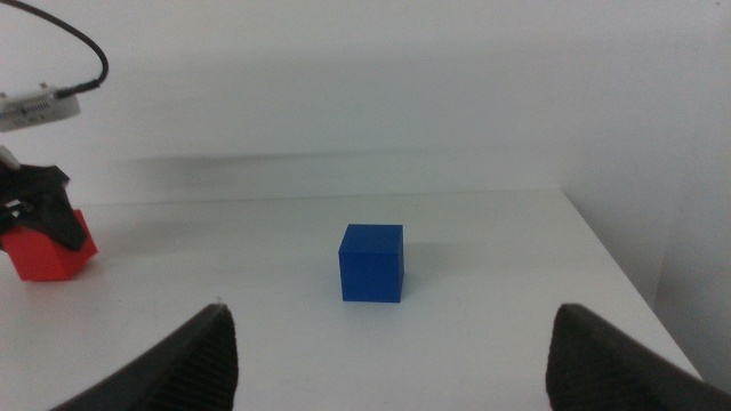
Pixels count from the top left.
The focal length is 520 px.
Using depth, how far is point column 254, row 297 from point column 289, row 395? Roughly is fine. Tell me briefly.
approx 128 mm
please estimate depth for point column 77, row 337
Roughly is fine. Answer in a sentence.
I'd say 418 mm.
Which is farther out, point column 289, row 395 or point column 483, row 195? Answer in a sentence.
My answer is point column 483, row 195.
Guess how far point column 619, row 243 is from the lens. Roughly is fine. Tell me briefly.
Depth: 672 mm.
Which is closer: point column 146, row 357, point column 441, row 359? Tell me briefly.
Point column 146, row 357, it seems.
Give the depth of point column 254, row 297 relative to the camera. Roughly is fine. Tell me briefly.
Somewhere near 459 mm.
Between point column 77, row 337 and point column 146, row 357, what's the distance? Roughly is fine. Answer in a sentence.
It's about 389 mm.
